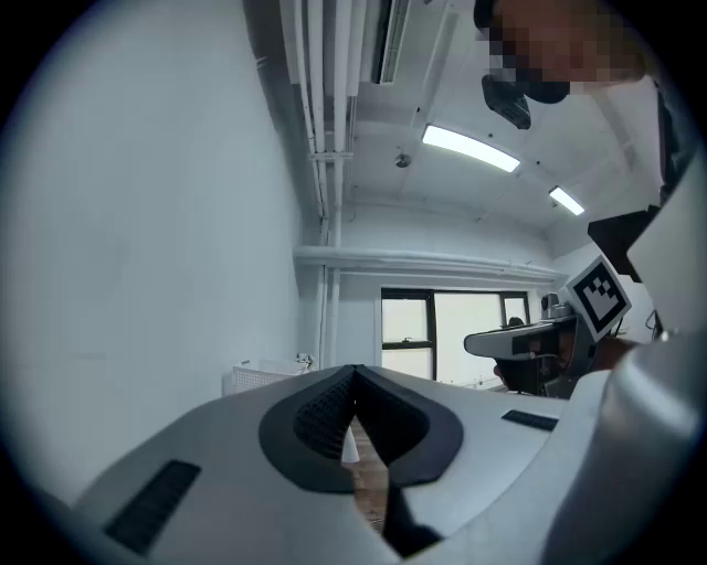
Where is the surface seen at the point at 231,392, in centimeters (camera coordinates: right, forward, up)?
(-63.6, 66.0, -56.7)

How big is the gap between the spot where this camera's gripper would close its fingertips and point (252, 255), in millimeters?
1143

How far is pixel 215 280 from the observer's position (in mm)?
661

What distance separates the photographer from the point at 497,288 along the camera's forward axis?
2680 mm

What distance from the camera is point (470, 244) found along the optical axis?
8.508ft

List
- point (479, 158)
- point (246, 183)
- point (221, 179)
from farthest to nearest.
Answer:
point (479, 158)
point (246, 183)
point (221, 179)

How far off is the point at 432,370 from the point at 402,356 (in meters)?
0.587

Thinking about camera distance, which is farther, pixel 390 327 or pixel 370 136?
pixel 390 327

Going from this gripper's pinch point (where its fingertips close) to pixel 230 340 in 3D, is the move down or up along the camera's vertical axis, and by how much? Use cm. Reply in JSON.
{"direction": "down", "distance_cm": 25.6}

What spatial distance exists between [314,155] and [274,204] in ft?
2.113

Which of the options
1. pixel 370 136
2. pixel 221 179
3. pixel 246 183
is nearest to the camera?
pixel 221 179

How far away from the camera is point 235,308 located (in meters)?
0.830

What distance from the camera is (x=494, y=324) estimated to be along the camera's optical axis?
105.50 inches

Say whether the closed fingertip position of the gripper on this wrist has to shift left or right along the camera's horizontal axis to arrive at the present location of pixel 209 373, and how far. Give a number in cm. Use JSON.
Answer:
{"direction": "left", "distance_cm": 66.8}

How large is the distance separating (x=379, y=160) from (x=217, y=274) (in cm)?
238.9

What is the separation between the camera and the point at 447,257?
1956mm

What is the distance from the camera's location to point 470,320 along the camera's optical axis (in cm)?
265.3

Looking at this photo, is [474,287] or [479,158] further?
[474,287]

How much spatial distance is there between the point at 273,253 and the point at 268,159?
761mm

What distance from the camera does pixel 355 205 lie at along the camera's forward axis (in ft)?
8.317

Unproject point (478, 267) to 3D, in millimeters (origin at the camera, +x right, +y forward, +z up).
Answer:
(1797, 2060, 234)

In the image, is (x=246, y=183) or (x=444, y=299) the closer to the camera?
(x=246, y=183)

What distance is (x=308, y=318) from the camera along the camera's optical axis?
7.215 ft

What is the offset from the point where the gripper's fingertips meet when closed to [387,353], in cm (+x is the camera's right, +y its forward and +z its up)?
(50.8, 231.6, -102.5)

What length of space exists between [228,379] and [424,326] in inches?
104.69

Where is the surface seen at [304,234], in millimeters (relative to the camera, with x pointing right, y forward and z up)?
(-720, 2328, 723)

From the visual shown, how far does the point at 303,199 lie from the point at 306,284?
3.913 ft
